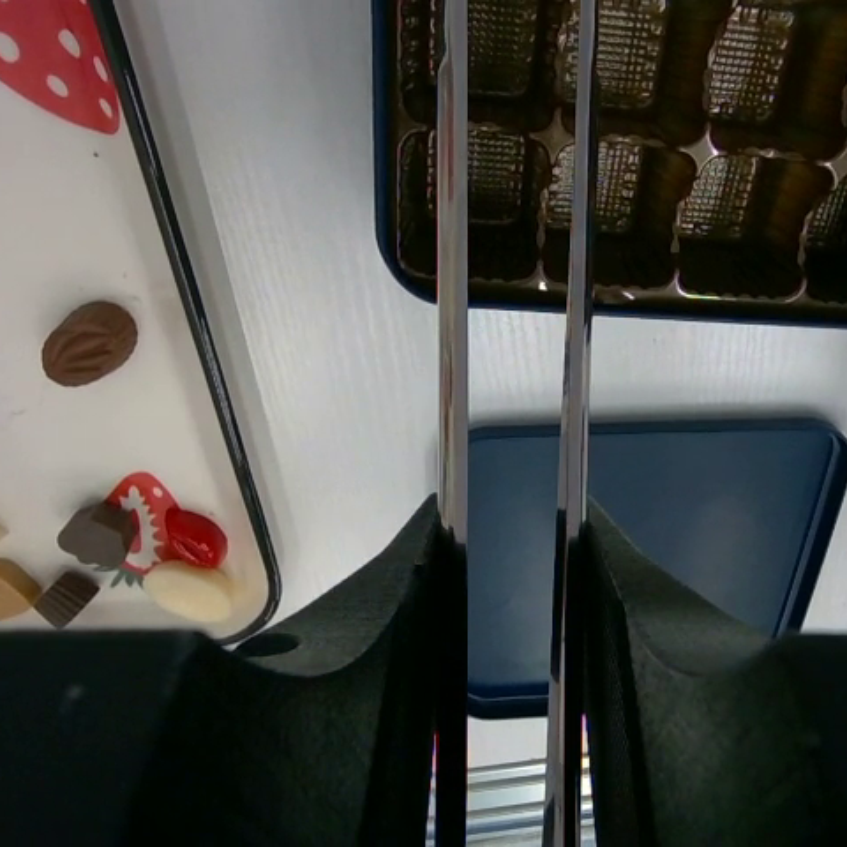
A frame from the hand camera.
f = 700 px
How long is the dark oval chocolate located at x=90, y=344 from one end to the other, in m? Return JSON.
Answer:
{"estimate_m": 0.036}
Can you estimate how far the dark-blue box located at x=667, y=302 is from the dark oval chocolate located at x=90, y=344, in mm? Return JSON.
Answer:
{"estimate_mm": 203}
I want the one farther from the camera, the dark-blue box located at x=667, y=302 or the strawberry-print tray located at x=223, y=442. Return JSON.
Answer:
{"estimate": "strawberry-print tray"}
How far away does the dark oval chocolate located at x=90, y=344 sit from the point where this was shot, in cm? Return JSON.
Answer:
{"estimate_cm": 24.6}
